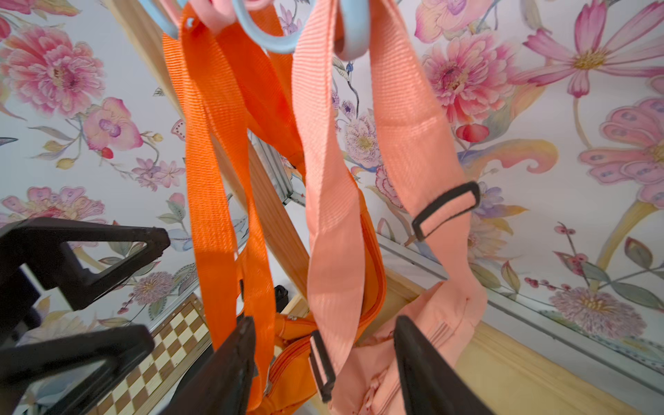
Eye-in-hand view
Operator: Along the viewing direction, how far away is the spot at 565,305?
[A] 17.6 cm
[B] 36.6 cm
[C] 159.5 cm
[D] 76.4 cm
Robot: [B]
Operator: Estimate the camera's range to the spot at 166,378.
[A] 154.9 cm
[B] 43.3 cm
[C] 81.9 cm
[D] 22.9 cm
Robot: [B]
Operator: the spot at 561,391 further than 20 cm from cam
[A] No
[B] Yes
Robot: [B]
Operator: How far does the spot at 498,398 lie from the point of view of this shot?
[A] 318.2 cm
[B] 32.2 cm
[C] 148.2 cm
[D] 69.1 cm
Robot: [B]
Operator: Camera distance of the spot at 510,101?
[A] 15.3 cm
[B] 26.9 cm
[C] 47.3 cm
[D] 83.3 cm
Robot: [B]
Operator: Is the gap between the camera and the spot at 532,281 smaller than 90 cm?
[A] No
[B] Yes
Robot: [B]
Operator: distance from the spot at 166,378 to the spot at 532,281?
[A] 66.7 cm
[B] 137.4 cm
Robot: [A]
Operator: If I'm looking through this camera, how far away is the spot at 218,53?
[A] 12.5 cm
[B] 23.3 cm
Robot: [A]
